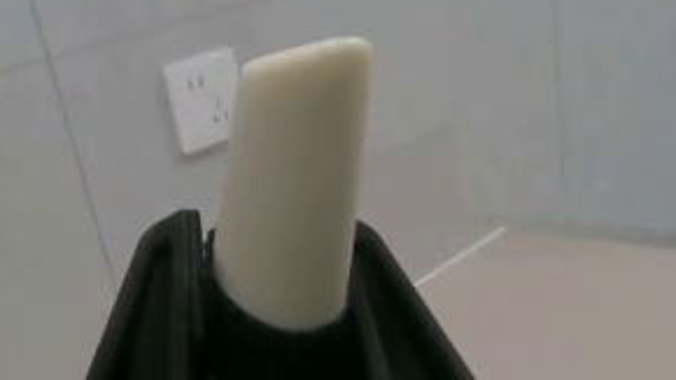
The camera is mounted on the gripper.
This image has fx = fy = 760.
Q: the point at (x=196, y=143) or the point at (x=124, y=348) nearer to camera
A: the point at (x=124, y=348)
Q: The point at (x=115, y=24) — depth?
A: about 509mm
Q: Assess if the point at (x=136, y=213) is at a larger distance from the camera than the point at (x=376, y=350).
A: yes
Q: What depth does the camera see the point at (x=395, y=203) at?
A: about 746mm
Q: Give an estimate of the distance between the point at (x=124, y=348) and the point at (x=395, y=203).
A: about 669mm
